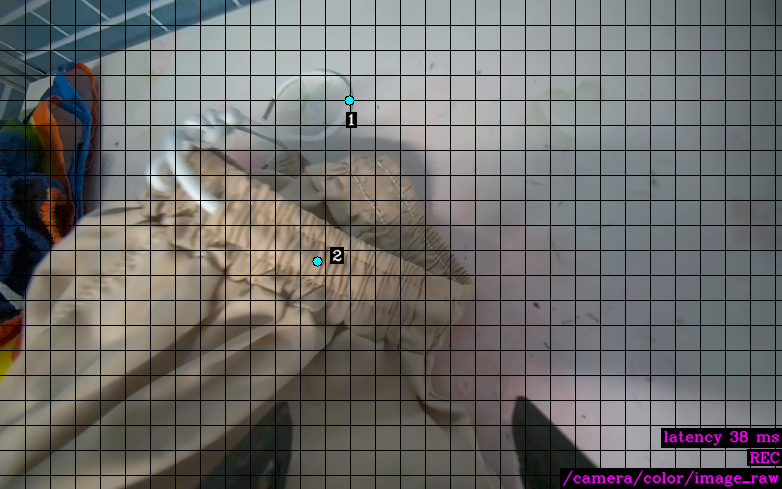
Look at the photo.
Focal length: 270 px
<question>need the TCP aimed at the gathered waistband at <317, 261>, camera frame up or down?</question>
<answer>up</answer>
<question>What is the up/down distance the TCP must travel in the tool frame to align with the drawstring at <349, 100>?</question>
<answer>9 centimeters up</answer>
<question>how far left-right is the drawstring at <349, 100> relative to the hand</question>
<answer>3 centimeters to the left</answer>
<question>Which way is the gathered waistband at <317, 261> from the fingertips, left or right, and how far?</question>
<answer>3 centimeters to the left</answer>
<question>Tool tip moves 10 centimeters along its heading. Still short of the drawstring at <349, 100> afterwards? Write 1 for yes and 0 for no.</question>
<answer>1</answer>
